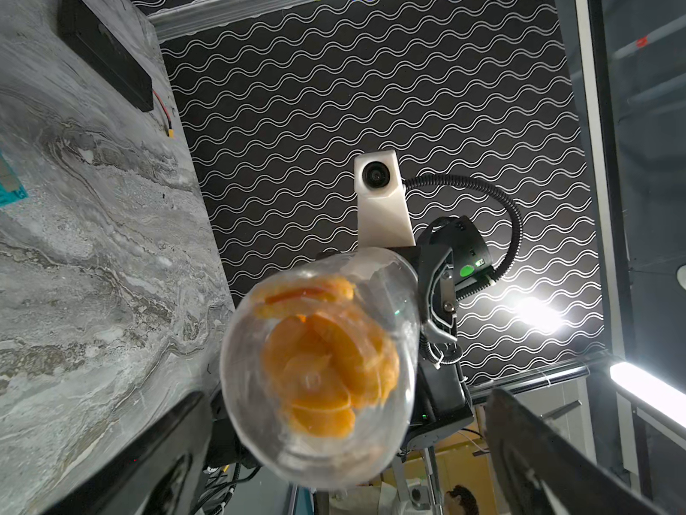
Q1. depth from camera for the surface at column 619, row 386
Give it in meters.
A1. 0.670

Q2. Give me the range from the camera to the surface at column 348, row 97. Give it in meters.
A2. 0.678

Q3. Tell me how far into the scene the surface at column 13, row 238 sits, measured from the camera. Give it in meters.
A3. 0.275

Q4. depth check: the surface at column 576, row 487 vs the surface at column 413, row 23, which is farther
A4. surface at column 413, row 23

Q5. Work out how far the surface at column 260, row 44 is from the surface at column 13, row 238. Give it in meters.
A5. 0.611

Q6. Tell me the distance between the surface at column 348, row 97 and the surface at column 619, row 386. Give it in meters.
A6. 0.901

Q7. Judging from the image, how far is the surface at column 391, row 127 from the surface at column 413, row 23 (meters)?
A7. 0.228

